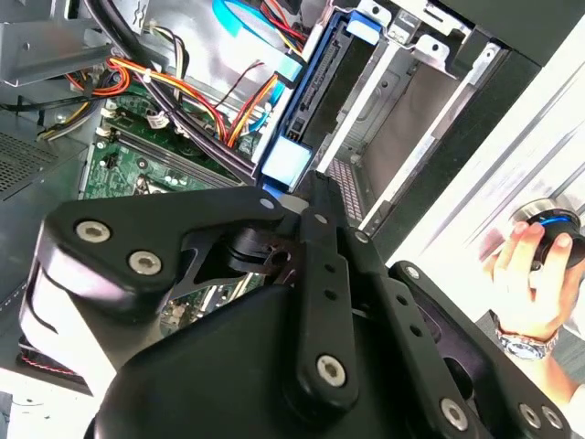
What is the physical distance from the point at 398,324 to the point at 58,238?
2.92 inches

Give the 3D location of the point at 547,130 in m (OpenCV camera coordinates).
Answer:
(0.256, -0.087, 0.357)

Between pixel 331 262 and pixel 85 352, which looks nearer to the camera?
pixel 85 352

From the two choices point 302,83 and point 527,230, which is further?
point 527,230

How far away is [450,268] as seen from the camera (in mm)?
449

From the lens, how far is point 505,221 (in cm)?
41.2

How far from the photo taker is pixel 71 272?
69 mm

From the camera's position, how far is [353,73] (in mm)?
194

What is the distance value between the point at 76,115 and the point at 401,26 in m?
0.31

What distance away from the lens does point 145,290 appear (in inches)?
2.69

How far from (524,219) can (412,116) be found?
0.21 m

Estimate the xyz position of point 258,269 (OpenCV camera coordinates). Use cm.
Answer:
(-1.1, 1.7, 11.5)

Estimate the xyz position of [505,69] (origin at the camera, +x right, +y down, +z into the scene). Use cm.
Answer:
(10.2, -7.1, 17.1)

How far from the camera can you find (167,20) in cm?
32.1

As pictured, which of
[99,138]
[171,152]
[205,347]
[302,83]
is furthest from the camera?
[99,138]

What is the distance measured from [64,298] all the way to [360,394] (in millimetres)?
62

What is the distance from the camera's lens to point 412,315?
9.1cm

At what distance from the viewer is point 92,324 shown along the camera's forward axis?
69 millimetres

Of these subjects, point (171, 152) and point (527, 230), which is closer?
point (171, 152)

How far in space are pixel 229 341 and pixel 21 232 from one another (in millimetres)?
337

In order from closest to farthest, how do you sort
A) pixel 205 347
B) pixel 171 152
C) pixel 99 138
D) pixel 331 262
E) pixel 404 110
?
pixel 205 347
pixel 331 262
pixel 404 110
pixel 171 152
pixel 99 138

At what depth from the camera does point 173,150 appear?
331 mm

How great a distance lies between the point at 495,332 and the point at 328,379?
1.708 ft
